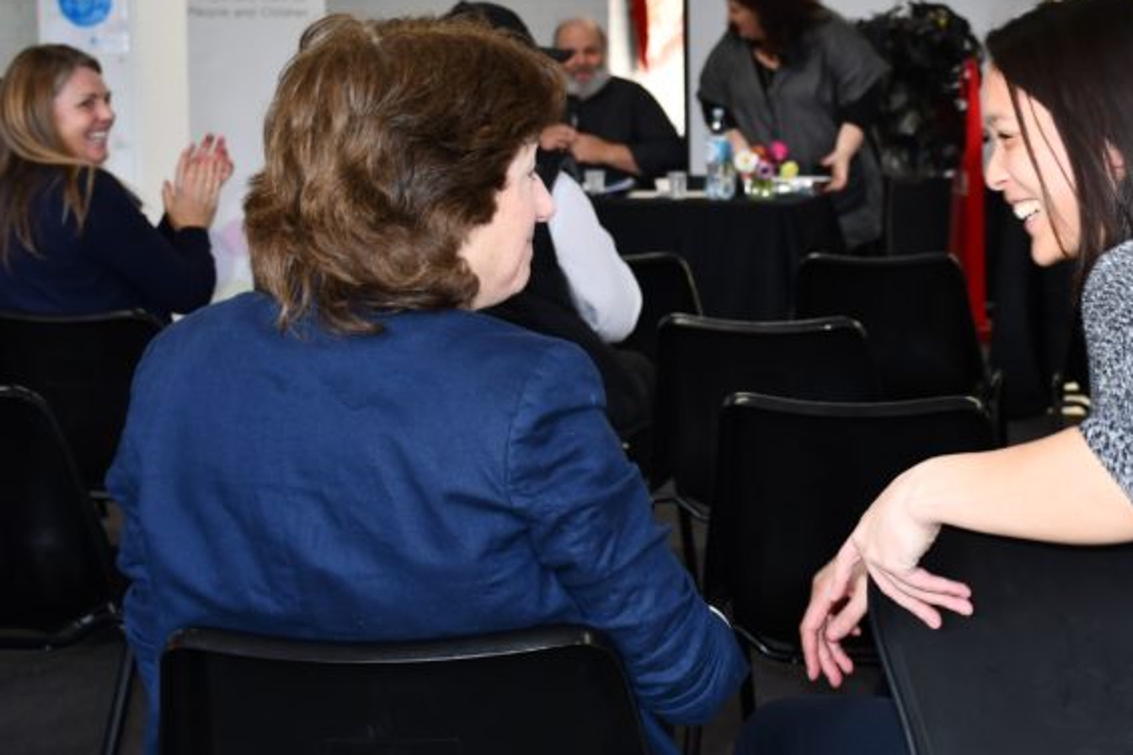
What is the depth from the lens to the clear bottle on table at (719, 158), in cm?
594.5
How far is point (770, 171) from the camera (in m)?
6.129
